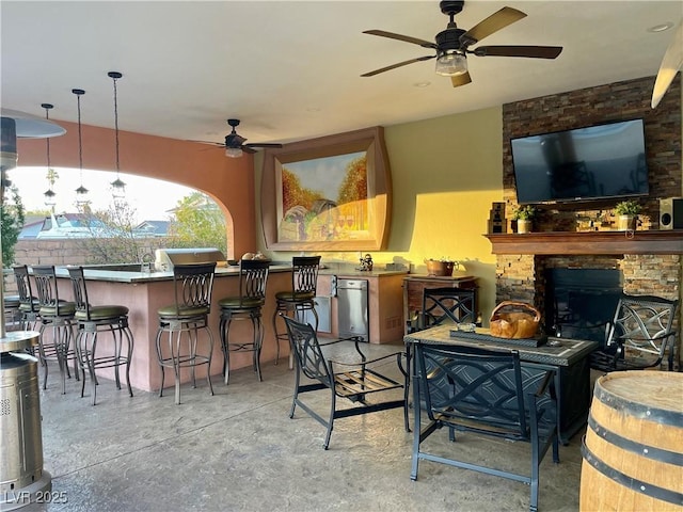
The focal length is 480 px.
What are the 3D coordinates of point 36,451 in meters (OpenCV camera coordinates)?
(-1.53, 0.98, 2.41)

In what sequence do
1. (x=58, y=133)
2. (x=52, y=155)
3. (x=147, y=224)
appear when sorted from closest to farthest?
1. (x=58, y=133)
2. (x=52, y=155)
3. (x=147, y=224)

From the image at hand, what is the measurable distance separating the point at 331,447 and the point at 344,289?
134 inches

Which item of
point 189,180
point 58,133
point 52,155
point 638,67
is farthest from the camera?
point 189,180

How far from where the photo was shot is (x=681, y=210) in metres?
4.42

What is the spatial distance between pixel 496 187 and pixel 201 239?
6417 mm

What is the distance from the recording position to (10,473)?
7.64ft

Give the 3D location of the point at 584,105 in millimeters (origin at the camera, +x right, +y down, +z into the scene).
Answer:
(2578, -1604, 5109)

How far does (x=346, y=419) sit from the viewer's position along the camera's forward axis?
3490 mm

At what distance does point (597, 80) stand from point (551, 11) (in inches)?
73.8

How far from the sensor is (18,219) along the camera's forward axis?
6.27 metres

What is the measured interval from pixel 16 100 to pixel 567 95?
5972mm

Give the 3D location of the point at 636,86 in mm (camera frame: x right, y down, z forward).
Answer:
(2937, -1684, 4789)

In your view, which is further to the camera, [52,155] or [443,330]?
[52,155]

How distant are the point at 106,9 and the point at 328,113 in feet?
10.3

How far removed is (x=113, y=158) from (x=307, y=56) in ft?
12.6

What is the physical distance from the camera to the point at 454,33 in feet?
10.1

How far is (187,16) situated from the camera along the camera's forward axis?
3336 mm

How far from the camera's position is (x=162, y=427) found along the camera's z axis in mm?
3375

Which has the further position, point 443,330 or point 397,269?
point 397,269

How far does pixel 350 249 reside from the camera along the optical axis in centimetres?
716

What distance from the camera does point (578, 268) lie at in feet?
17.6

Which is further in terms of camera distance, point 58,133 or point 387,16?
point 387,16
